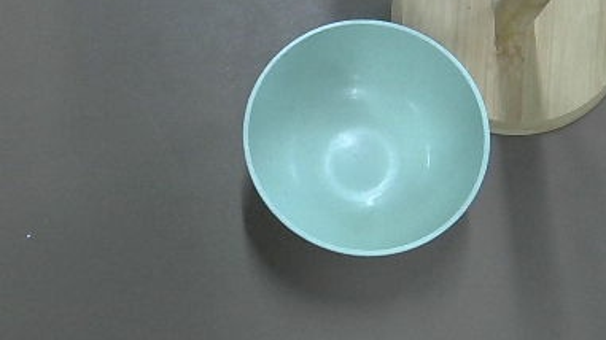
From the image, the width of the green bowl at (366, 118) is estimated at 13.4cm.
